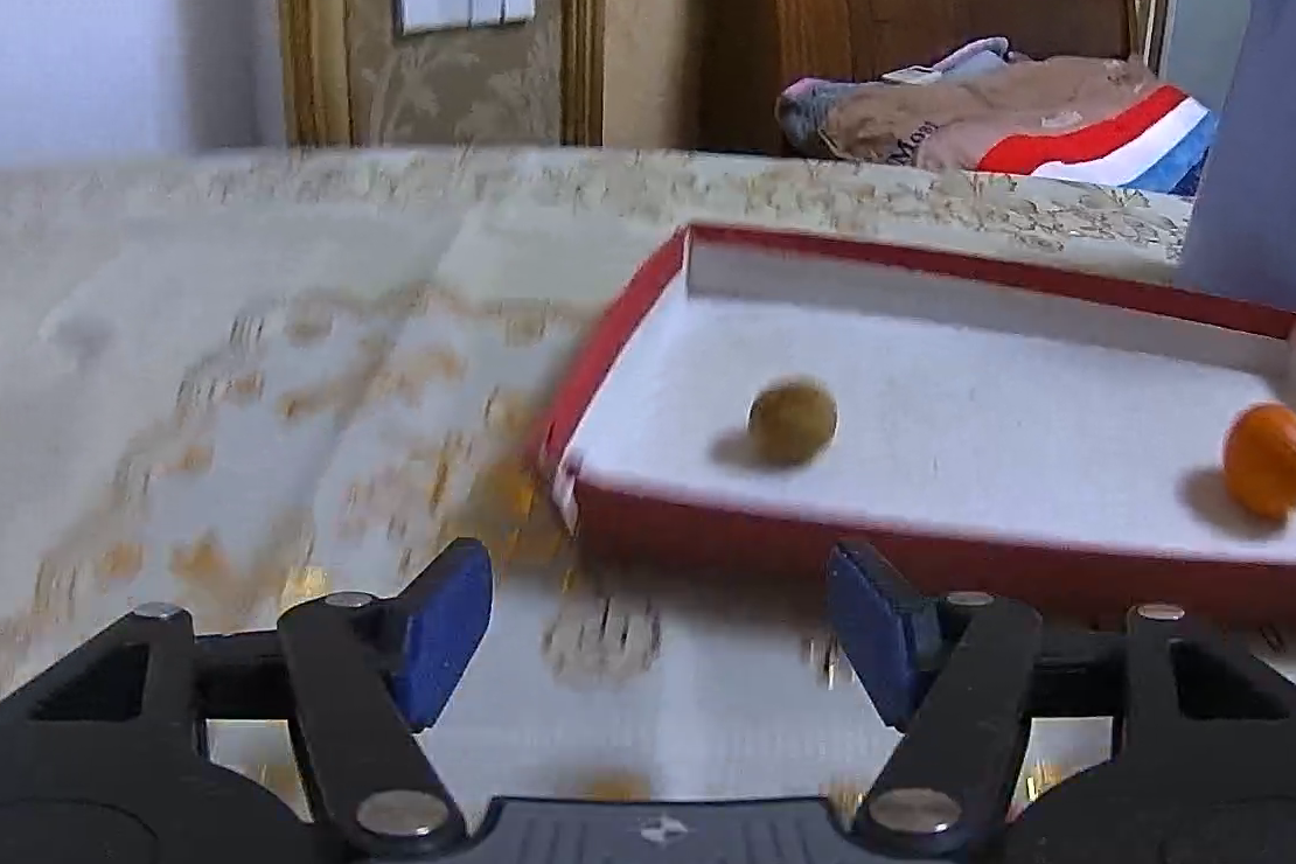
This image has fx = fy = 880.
(1) Would tapping the orange tangerine located at [1274, 458] from the right move it closer to the middle of the image?
Solution: Yes
(2) After rotating the image 180 degrees, is the red-edged box lid on the right or left of the small brown-green fruit located at [793, 423]?
Solution: Left
(3) If I tell someone standing where the camera is to look right of the small brown-green fruit located at [793, 423] to find the red-edged box lid, is that correct advice?
Solution: Yes
(4) Suppose a robot drags the orange tangerine located at [1274, 458] a little to the right. Relative to the image, is that toward the centre or away from the centre?
Solution: Away from the centre
